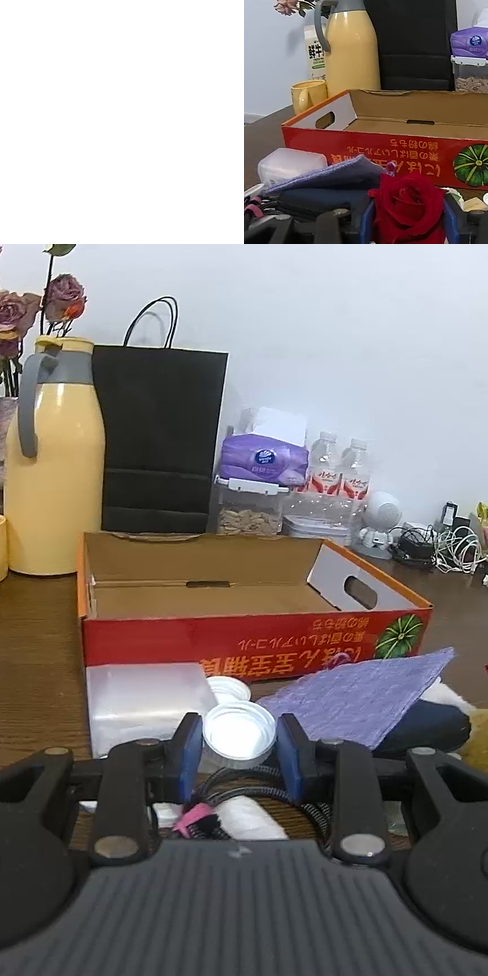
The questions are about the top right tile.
From where this photo was taken, how far away is the box at <398, 144>?
Answer:
32.1 cm.
please estimate depth for the red rose at <410, 212>
Answer:
11.4 cm.
What depth does the camera see the spot at pixel <413, 140> at?
Answer:
31.0 cm.
what depth is the spot at pixel <390, 33> at
Answer:
69.5 cm.
Checking: how far is the spot at pixel <311, 65> from my camera right now?
Answer:
76.9 cm.
How far is the box at <398, 144> located from the red rose at <410, 212>?
Answer:
20.8 cm.
